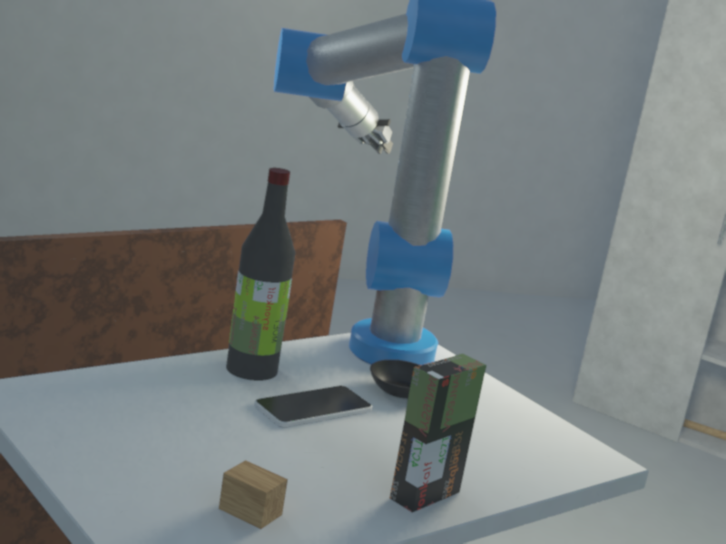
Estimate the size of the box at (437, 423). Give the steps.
Physical size: about 18.4 cm
Edge pixels: (420, 508), (452, 357)
Apparent size = sqrt((452 - 420)^2 + (508 - 357)^2) = 154 px
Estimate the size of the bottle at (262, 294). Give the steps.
Physical size: about 30.6 cm
Edge pixels: (250, 379), (280, 168)
Apparent size = sqrt((280 - 250)^2 + (379 - 168)^2) = 213 px
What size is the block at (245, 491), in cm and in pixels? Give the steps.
Physical size: about 7.3 cm
Edge pixels: (222, 481), (282, 507)
Apparent size = sqrt((282 - 222)^2 + (507 - 481)^2) = 65 px
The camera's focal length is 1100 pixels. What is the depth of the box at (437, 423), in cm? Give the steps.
Depth = focal length * physical size / apparent size = 1100 * 18.4 / 154 = 131.4 cm
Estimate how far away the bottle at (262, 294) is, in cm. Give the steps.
Depth = focal length * physical size / apparent size = 1100 * 30.6 / 213 = 158.0 cm
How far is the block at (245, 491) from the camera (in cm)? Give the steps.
Depth = focal length * physical size / apparent size = 1100 * 7.3 / 65 = 123.5 cm
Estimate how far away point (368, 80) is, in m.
4.019
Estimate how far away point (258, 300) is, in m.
1.531
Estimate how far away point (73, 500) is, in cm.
120.0
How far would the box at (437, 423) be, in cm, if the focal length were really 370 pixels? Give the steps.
Depth = focal length * physical size / apparent size = 370 * 18.4 / 154 = 44.2 cm
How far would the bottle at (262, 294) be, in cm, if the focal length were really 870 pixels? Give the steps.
Depth = focal length * physical size / apparent size = 870 * 30.6 / 213 = 125.0 cm
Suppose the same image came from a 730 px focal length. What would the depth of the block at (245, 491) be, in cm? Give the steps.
Depth = focal length * physical size / apparent size = 730 * 7.3 / 65 = 82.0 cm
